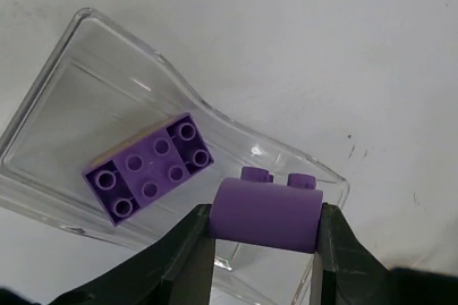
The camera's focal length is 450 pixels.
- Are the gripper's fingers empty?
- No, they are holding a purple brick.
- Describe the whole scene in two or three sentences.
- A gripper with dark fingers holds a purple toy brick above a clear plastic container. Another purple brick with round studs lies inside the container. The container rests on a whitish surface with a few small dark marks.
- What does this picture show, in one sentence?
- A dark gripper is holding a purple toy brick over a clear container that has another purple brick in it.
